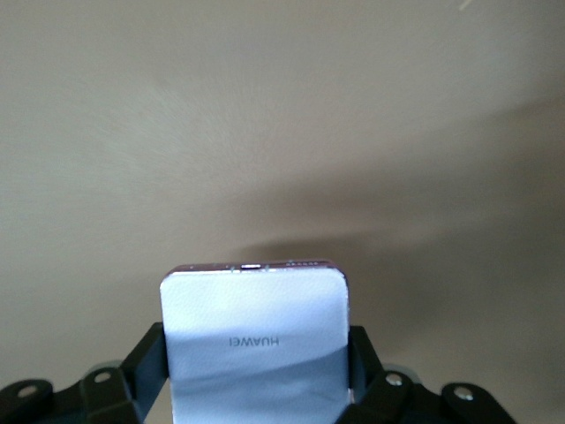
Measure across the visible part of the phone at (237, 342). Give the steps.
True size ≈ 7.1 cm
Endpoints: (166, 343), (347, 341)
Size in pixels = √((347 − 166)² + (343 − 341)²) = 181 px
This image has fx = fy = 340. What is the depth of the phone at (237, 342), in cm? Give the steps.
Depth = focal length × true size ÷ size in pixels = 340 × 7.1 ÷ 181 = 13.3 cm
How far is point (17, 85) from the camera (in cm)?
20.5
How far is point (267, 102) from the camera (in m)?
0.21
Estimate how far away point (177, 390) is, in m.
0.14
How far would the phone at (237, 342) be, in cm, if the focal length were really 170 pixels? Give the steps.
Depth = focal length × true size ÷ size in pixels = 170 × 7.1 ÷ 181 = 6.7 cm
